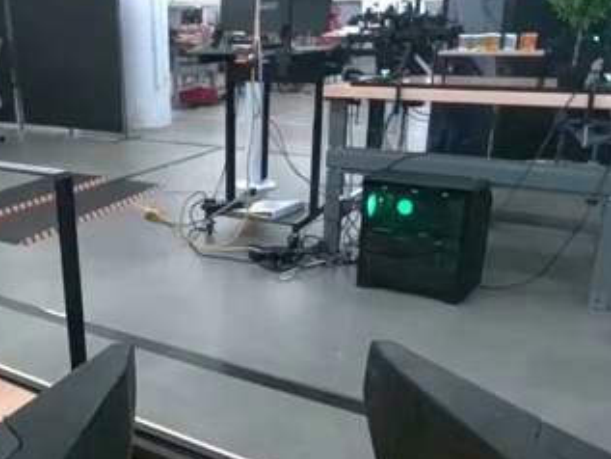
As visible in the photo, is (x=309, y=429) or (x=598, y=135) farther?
(x=598, y=135)

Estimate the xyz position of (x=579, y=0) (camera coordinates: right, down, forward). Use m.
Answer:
(0.937, -0.796, 2.440)

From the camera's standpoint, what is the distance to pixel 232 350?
2.206m

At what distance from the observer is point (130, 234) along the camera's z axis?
132.13 inches

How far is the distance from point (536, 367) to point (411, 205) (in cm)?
87.1

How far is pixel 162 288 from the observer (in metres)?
2.694

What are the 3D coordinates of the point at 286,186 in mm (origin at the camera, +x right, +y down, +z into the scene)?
(-130, -254, 3805)

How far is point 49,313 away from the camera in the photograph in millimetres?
2439

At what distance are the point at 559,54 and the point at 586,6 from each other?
7.19 inches

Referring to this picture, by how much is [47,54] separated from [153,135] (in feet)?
3.805

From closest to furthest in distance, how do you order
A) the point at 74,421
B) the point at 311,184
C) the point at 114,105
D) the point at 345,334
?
1. the point at 74,421
2. the point at 345,334
3. the point at 311,184
4. the point at 114,105

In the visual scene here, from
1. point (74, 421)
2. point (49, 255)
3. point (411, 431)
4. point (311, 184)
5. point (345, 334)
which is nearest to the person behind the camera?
point (74, 421)

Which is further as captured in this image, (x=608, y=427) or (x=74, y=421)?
(x=608, y=427)

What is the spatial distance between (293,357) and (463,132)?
190.4 centimetres

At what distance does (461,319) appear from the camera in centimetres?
252.9

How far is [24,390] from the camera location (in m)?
0.339

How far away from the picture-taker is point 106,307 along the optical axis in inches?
97.17

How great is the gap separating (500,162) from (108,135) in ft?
12.373

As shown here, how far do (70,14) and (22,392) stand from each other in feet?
18.188

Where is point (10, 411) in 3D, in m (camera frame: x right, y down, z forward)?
(-0.162, 0.101, 0.321)

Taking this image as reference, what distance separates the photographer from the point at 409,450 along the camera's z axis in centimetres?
9.2

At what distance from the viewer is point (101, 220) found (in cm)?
356.1

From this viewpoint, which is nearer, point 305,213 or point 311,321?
point 311,321
